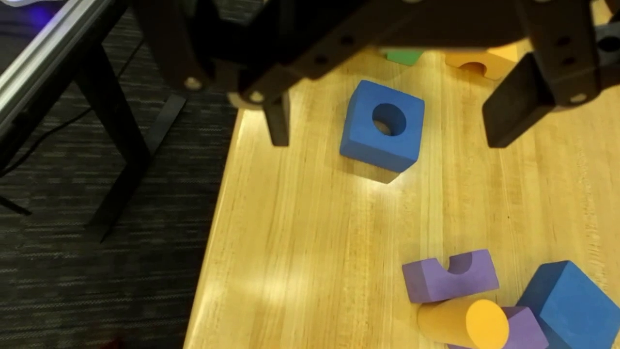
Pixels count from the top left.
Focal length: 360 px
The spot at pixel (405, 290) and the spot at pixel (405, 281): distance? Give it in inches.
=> 0.3in
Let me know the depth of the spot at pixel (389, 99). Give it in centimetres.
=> 34.7cm
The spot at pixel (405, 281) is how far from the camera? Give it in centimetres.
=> 32.7cm
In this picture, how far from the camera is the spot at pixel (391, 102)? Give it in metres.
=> 0.346m
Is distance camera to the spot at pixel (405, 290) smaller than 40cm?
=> yes
